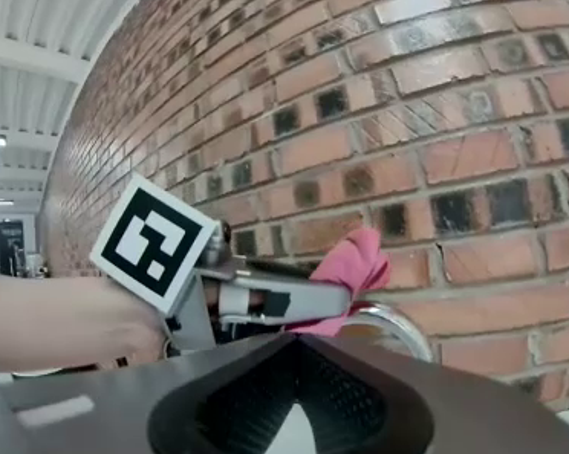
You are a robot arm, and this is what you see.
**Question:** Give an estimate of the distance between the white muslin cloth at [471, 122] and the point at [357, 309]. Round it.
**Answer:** Not in frame

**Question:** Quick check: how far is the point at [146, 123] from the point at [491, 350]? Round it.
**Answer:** ~90 cm

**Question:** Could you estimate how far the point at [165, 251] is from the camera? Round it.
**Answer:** ~13 cm

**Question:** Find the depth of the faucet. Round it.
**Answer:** ~19 cm

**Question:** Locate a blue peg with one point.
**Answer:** Not in the image

